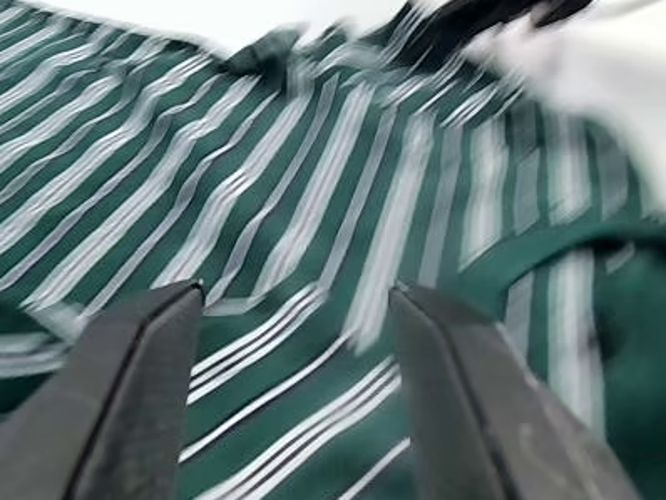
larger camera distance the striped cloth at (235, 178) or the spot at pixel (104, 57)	The spot at pixel (104, 57)
